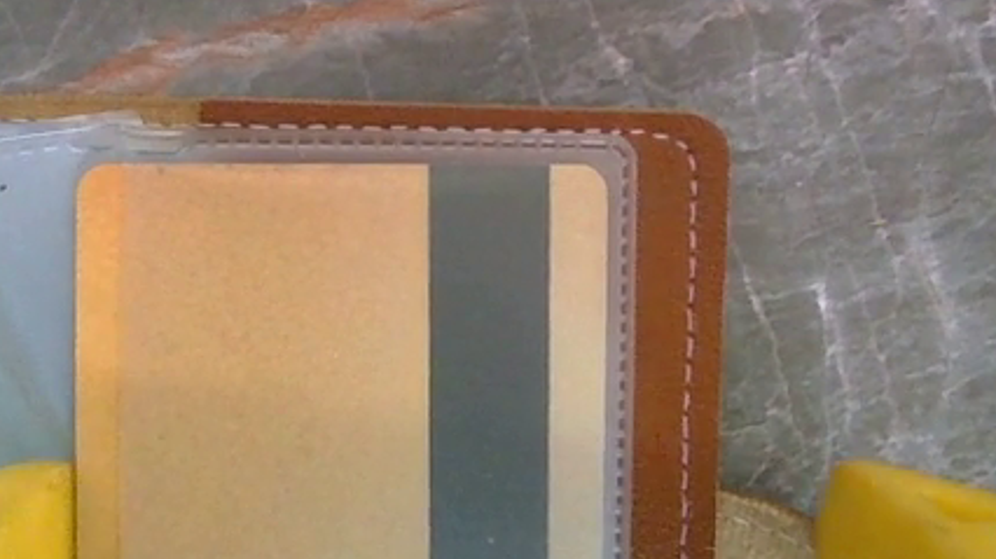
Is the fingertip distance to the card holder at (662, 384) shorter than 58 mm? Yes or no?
yes
